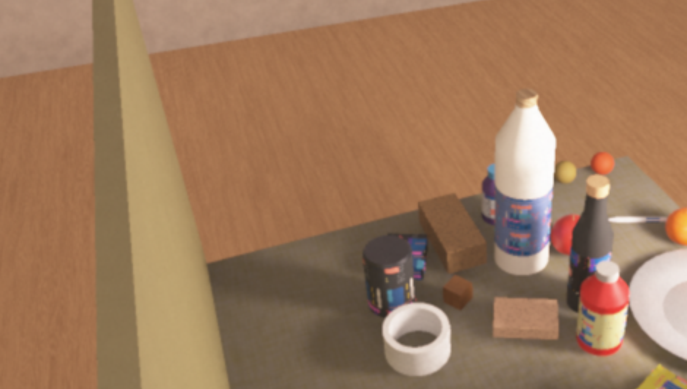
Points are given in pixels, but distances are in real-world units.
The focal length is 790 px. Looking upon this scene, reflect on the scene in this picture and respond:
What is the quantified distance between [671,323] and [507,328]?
0.245 m

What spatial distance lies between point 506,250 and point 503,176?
0.470ft

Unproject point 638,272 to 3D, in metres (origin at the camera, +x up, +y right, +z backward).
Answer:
(-0.123, 0.459, -1.189)

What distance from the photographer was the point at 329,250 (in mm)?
1348

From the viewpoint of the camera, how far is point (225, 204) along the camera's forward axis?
2.727 m

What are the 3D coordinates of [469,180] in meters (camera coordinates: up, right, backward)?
(0.047, 0.436, -2.681)

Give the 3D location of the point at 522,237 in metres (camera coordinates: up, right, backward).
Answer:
(-0.067, 0.277, -1.198)

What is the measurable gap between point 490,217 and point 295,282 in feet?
1.141

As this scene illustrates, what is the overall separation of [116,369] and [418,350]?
727mm

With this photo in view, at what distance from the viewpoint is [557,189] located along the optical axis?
141.1 centimetres

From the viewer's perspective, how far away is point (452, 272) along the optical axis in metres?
1.268

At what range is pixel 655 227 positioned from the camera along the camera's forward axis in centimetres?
129.8

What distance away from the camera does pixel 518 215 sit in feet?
3.854

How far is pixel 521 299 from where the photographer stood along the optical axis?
1.175 metres

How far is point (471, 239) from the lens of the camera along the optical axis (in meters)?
1.260

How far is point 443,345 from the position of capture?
1.101 m
